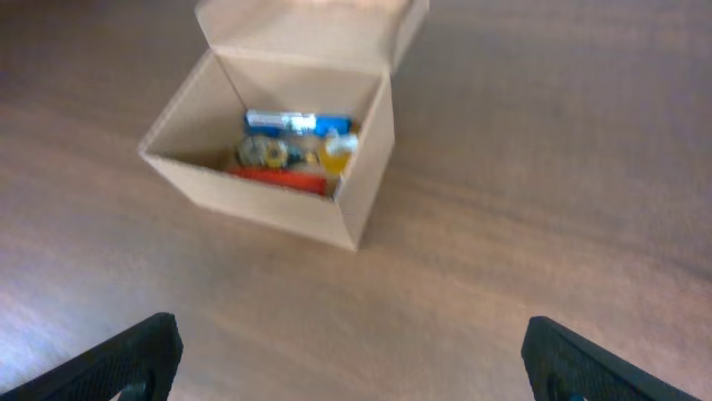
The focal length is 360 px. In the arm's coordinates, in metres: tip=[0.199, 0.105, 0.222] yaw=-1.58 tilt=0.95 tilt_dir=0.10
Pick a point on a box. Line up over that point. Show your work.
Box: pixel (303, 56)
Going straight down, the gripper lands at: (393, 378)
Gap right in the picture ≈ -0.069 m
Gap up in the picture ≈ 0.272 m
Picture right, in the arm's axes = (cos(yaw), sin(yaw)) = (cos(-1.58), sin(-1.58)) = (-0.009, -1.000)
Picture up, in the arm's axes = (-sin(yaw), cos(yaw)) = (1.000, -0.009)
Move = gap right * picture right + gap up * picture up = -0.069 * (-0.009, -1.000) + 0.272 * (1.000, -0.009) = (0.273, 0.067) m
Target = tip + move = (0.199, 0.105) + (0.273, 0.067) = (0.472, 0.172) m
Distance to move = sqrt(0.273^2 + 0.067^2) = 0.281 m
Lined up already (within 0.02 m)? 0.281 >= 0.02, so no
